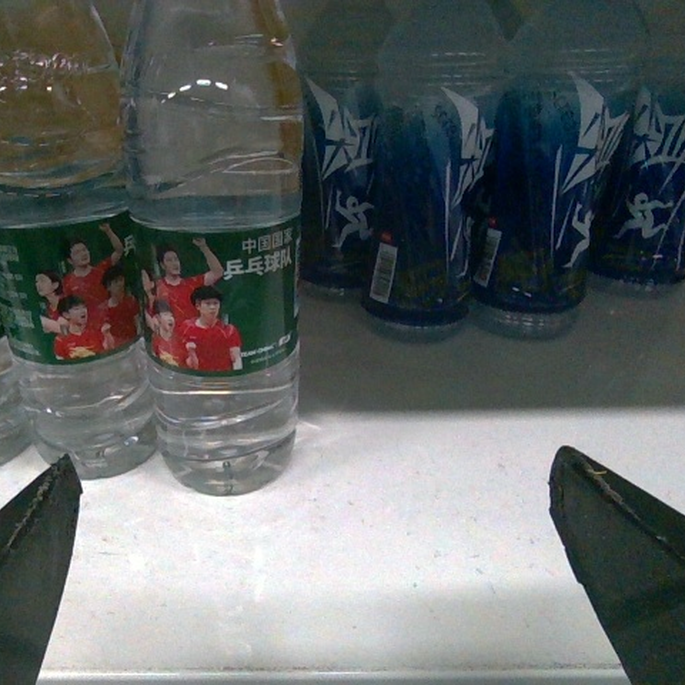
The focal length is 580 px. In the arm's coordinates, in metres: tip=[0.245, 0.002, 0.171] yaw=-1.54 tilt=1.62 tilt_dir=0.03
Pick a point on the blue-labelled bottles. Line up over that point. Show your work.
Blue-labelled bottles: pixel (461, 200)
Going straight down, the gripper lands: below the image
Gap right in the image ~ 0.108 m
Gap up in the image ~ 0.247 m
Image right, in the arm's axes = (cos(yaw), sin(yaw)) = (cos(-1.54), sin(-1.54)) = (0.031, -1.000)
Image up, in the arm's axes = (-sin(yaw), cos(yaw)) = (1.000, 0.031)
Move = gap right * image right + gap up * image up = 0.108 * (0.031, -1.000) + 0.247 * (1.000, 0.031) = (0.250, -0.100) m
Target = tip + move = (0.245, 0.002) + (0.250, -0.100) = (0.495, -0.098) m
Distance to move = sqrt(0.250**2 + (-0.100)**2) = 0.269 m
Lined up to begin with (within 0.02 m)? 0.269 >= 0.02, so no
